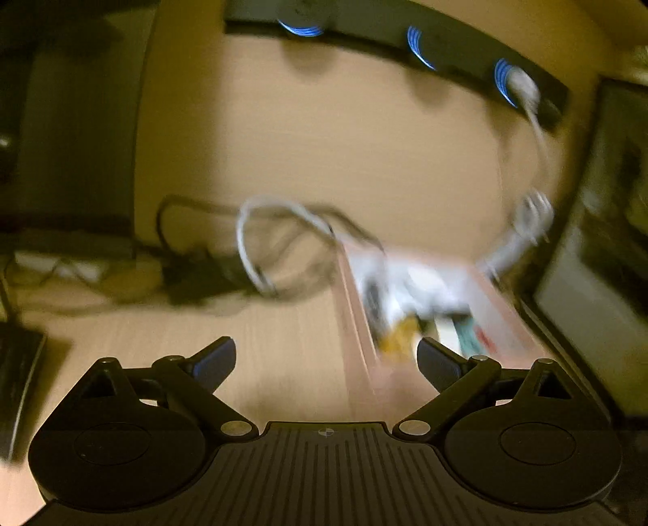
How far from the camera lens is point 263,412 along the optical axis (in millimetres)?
235

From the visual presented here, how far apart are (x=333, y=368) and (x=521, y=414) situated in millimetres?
250

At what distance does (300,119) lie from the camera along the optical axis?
33.7cm

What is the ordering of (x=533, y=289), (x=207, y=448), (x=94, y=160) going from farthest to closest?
(x=533, y=289) → (x=94, y=160) → (x=207, y=448)

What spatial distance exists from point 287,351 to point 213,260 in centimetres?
14.7

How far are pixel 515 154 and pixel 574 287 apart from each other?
22.0 cm

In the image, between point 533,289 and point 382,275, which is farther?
point 533,289

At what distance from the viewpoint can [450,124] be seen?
358 mm

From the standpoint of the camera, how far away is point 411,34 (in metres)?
0.271

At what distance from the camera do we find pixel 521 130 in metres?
0.366

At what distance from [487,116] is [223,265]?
41.2 cm

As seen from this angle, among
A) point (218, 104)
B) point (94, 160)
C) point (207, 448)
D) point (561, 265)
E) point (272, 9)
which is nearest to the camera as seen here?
point (207, 448)

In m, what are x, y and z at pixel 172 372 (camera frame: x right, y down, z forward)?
(-0.049, 0.033, 0.084)

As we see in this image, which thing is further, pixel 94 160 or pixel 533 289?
pixel 533 289

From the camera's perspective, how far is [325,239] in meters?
0.422

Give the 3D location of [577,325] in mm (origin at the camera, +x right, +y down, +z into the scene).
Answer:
(355, 82, 318)

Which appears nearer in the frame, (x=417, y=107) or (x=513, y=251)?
(x=417, y=107)

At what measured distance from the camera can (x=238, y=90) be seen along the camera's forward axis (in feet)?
1.011

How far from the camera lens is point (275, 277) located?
41.5cm

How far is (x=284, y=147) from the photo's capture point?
0.352 m

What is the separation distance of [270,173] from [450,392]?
34.4cm

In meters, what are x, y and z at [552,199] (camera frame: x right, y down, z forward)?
(0.404, -0.122, 0.429)

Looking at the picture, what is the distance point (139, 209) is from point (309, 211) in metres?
0.238
